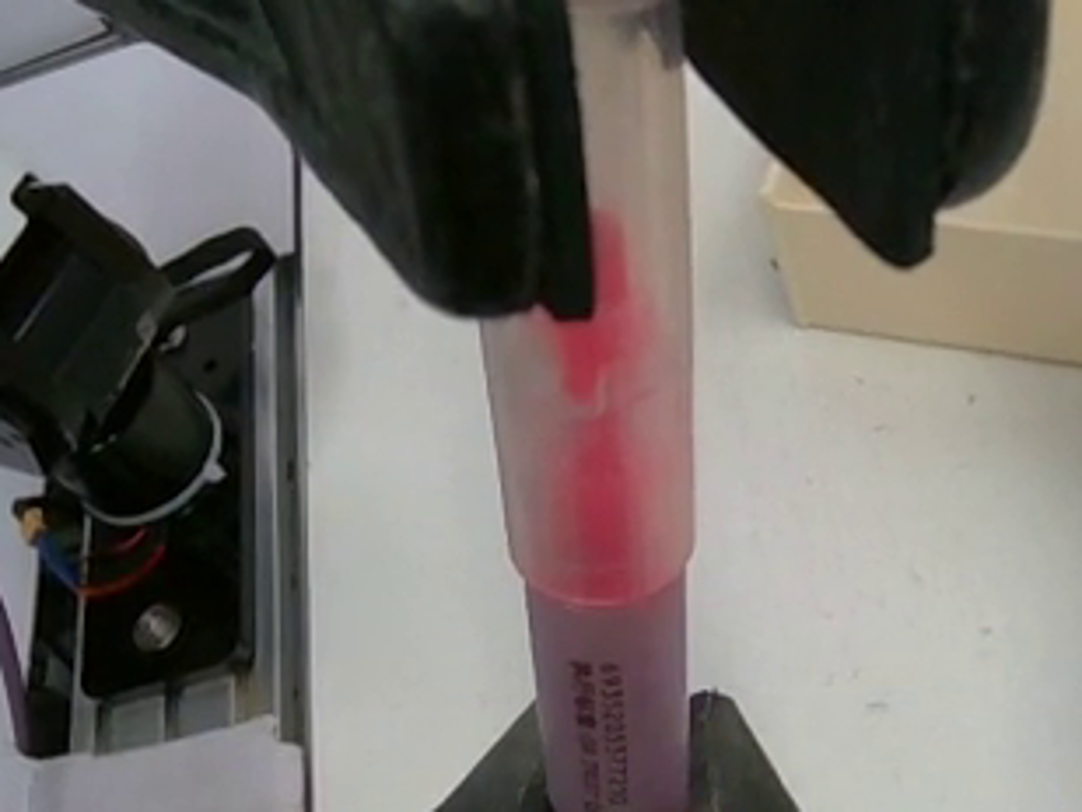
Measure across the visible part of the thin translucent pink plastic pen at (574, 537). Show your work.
Real size ~ 1.2 cm
Endpoints: (509, 537), (691, 537)
Size in pixels = 691 - 509 = 182 px
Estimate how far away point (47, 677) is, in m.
0.538
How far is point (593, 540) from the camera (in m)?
0.086
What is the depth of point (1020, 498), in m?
0.482
